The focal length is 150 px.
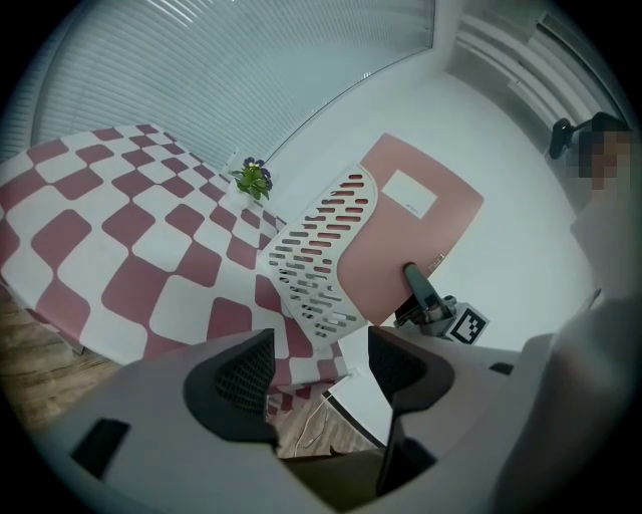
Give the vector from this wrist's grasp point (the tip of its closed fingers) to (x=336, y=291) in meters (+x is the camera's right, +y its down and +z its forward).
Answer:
(0.021, 0.013, 0.168)

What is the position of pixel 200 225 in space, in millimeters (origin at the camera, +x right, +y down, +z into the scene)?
(-243, -62, 254)

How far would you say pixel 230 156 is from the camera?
571 mm

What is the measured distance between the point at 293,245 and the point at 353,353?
908mm

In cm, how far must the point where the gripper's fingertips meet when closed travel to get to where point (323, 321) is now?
19.1

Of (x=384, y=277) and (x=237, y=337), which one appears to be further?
(x=384, y=277)

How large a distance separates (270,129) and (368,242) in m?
0.781

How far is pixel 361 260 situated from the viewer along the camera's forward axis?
0.882ft

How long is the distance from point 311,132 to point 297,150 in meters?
0.138

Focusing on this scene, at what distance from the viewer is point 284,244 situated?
0.320 m

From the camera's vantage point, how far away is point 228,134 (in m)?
0.498

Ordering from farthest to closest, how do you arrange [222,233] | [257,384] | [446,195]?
[222,233]
[446,195]
[257,384]

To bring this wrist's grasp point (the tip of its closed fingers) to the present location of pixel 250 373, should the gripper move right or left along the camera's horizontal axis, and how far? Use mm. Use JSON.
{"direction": "left", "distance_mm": 43}

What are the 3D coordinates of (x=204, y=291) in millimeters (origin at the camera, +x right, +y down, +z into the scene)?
(-173, 52, 188)

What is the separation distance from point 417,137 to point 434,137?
0.119m

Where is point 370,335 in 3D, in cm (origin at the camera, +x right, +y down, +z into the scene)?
(3.2, 5.1, 8.8)

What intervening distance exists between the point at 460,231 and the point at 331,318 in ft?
0.947

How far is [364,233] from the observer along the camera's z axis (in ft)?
0.873

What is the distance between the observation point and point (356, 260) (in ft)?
0.891

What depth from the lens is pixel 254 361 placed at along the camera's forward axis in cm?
6.3

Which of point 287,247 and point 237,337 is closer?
point 237,337

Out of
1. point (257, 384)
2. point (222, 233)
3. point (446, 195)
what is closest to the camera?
point (257, 384)

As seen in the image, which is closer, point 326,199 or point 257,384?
point 257,384

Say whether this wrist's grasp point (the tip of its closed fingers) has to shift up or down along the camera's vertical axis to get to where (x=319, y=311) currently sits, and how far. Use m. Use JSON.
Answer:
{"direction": "down", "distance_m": 0.056}

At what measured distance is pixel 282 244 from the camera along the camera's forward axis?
1.055 feet

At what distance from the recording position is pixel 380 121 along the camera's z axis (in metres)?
0.793

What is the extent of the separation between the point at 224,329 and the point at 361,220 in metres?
0.279
